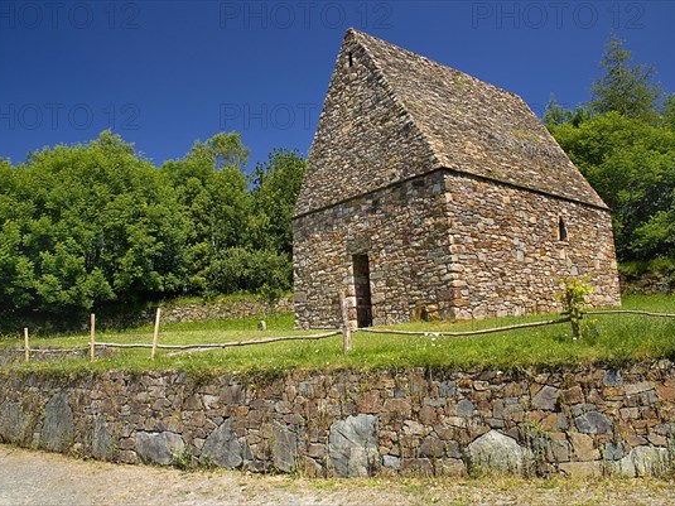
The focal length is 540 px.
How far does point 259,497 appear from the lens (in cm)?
822

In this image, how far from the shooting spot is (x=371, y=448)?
28.6 feet

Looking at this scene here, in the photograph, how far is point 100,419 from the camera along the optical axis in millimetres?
11476

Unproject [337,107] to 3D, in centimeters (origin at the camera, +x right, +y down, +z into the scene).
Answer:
(0, -534, 1983)

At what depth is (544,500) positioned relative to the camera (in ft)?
22.7

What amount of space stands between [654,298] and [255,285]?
20968mm

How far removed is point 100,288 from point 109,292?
57cm

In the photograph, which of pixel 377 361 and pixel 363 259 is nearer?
pixel 377 361

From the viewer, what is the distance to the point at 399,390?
8.72m

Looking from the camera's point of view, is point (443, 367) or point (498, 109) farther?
point (498, 109)

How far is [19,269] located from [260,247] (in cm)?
1336

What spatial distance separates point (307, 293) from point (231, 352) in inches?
299

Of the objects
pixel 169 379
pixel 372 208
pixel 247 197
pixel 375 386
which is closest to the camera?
pixel 375 386

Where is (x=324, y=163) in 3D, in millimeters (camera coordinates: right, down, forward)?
(-457, -3261, 19631)

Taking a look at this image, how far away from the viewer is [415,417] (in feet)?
27.9

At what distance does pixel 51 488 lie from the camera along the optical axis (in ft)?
31.7

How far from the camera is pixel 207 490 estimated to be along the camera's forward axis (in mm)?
8773

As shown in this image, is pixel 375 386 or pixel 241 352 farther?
pixel 241 352

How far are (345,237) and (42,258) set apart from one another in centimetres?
1937

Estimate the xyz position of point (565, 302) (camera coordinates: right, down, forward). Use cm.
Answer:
(377, 81, 887)

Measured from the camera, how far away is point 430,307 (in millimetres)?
15090

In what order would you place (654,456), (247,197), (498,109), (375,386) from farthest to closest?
(247,197), (498,109), (375,386), (654,456)

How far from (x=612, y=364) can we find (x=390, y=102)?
12.0m
